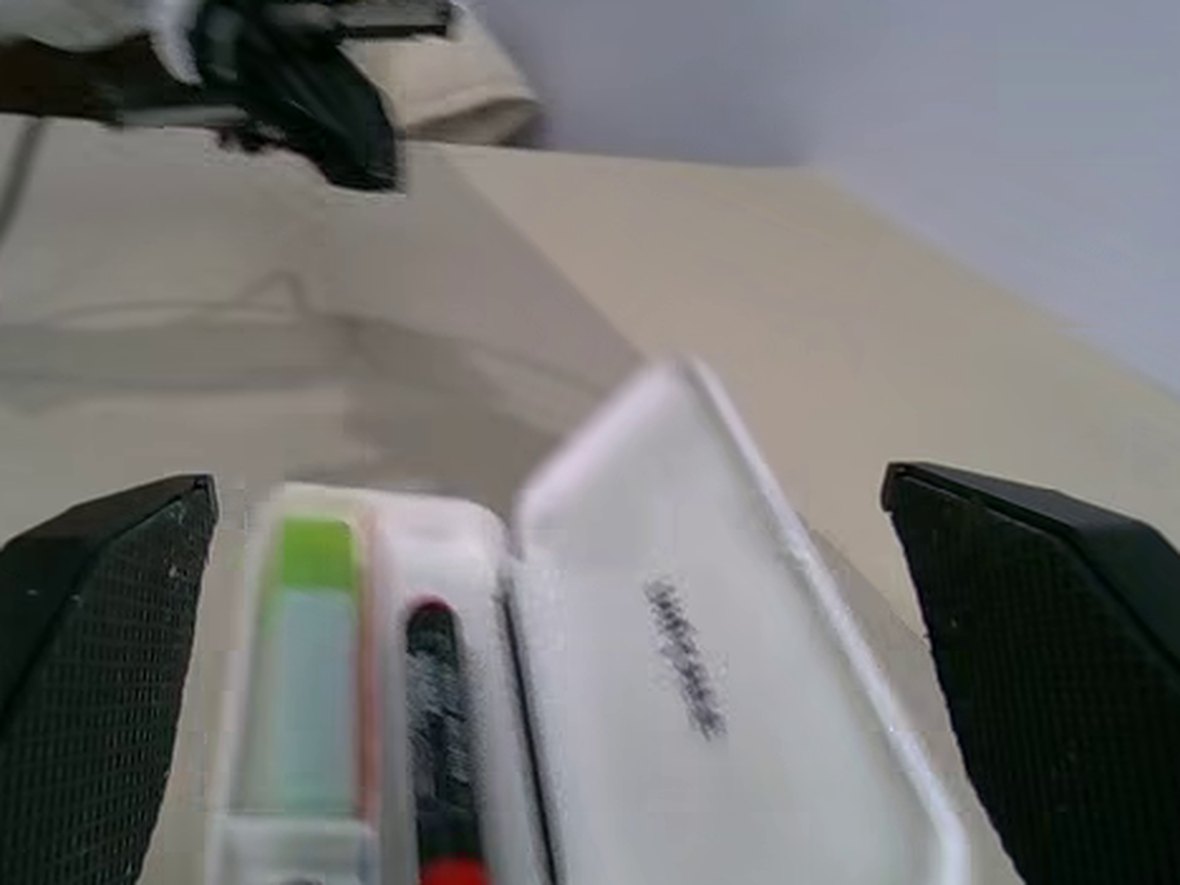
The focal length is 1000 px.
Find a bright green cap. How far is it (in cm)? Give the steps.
Position in the image: (316, 555)
Endpoints: (273, 552), (353, 556)
Apparent size = √((353 - 273)² + (556 - 552)²) = 80 px
Actual size ≈ 2.5 cm
Distance from the camera = focal length · actual size / apparent size = 1000 · 2.5 / 80 = 31.2 cm
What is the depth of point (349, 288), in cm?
48.7
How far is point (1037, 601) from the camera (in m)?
0.076
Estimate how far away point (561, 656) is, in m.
0.295
